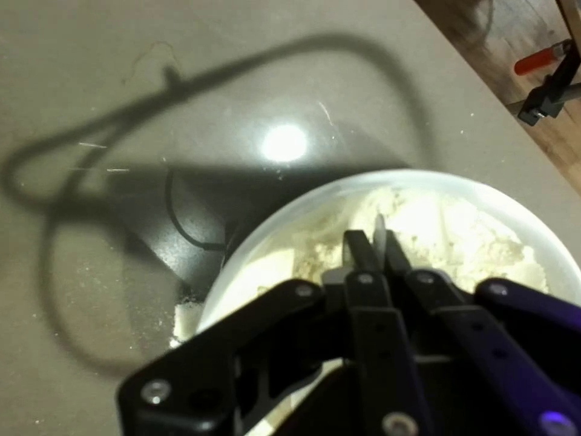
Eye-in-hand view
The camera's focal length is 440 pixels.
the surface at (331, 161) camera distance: 23.2 cm.
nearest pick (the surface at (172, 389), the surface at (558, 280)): The surface at (172, 389).
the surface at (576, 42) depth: 44.7 cm.
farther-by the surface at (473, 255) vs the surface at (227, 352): 9.1 cm.
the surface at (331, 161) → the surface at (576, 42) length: 37.4 cm.
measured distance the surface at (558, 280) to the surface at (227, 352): 14.5 cm.
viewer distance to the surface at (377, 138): 23.2 cm.
